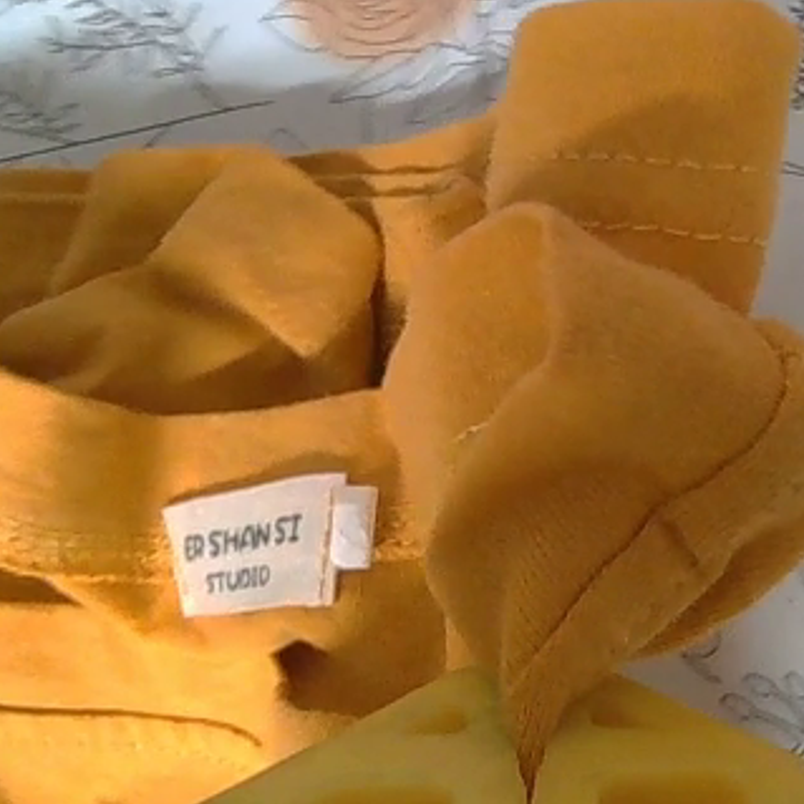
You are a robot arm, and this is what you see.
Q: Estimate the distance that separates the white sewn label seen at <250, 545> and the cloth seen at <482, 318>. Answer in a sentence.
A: The segment joining the white sewn label seen at <250, 545> and the cloth seen at <482, 318> has a length of 5.9 cm.
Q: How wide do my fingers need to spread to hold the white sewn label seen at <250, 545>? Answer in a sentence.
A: In reality, the white sewn label seen at <250, 545> is 2.2 cm wide.
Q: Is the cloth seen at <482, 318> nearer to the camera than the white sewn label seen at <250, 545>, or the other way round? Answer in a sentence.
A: Out of the white sewn label seen at <250, 545> and the cloth seen at <482, 318>, closest to the camera is the cloth.
